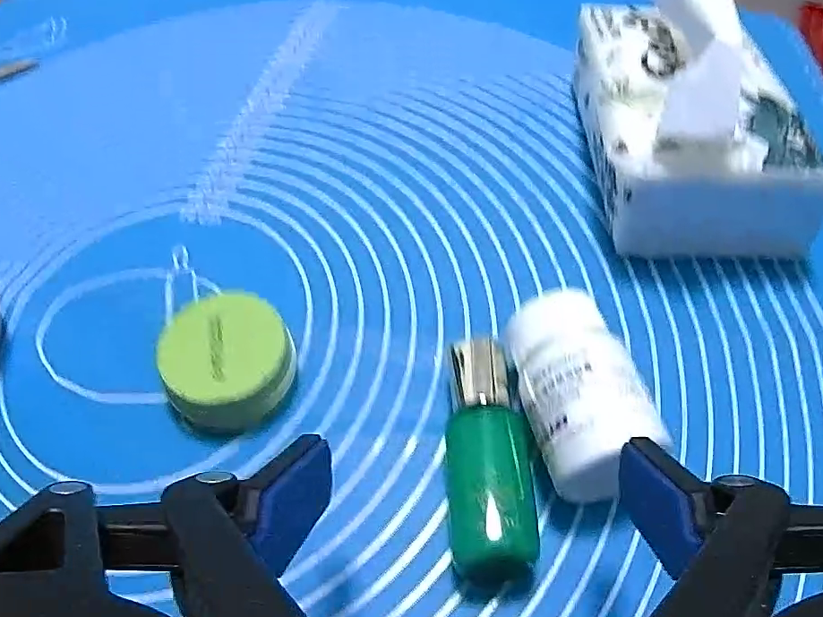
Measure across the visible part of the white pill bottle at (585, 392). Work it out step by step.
Real size ≈ 3.6 cm
Edge pixels: (529, 418), (636, 369)
Size in the image = √((636 − 529)² + (418 − 369)²) = 118 px
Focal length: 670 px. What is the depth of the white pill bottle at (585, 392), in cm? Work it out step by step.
Depth = focal length × real size ÷ size in the image = 670 × 3.6 ÷ 118 = 20.4 cm
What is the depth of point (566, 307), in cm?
21.5
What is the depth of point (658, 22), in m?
0.306
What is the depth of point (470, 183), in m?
0.303
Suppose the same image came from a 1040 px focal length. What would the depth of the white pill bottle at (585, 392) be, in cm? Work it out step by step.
Depth = focal length × real size ÷ size in the image = 1040 × 3.6 ÷ 118 = 31.7 cm
